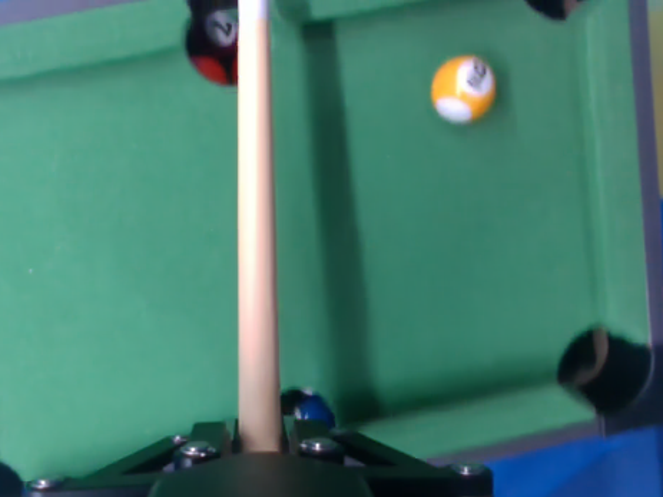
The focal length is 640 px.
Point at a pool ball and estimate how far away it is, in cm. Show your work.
Location: (464, 79)
Edge pixels: (463, 56), (463, 122)
Apparent size = 122 − 56 = 66 px
Physical size ≈ 2.6 cm
Depth = focal length × physical size ÷ apparent size = 640 × 2.6 ÷ 66 = 25.2 cm
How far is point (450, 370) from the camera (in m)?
0.310
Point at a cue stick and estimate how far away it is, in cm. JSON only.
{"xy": [258, 324], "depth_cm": 17.3}
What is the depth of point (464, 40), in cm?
28.3
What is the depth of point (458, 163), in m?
0.293
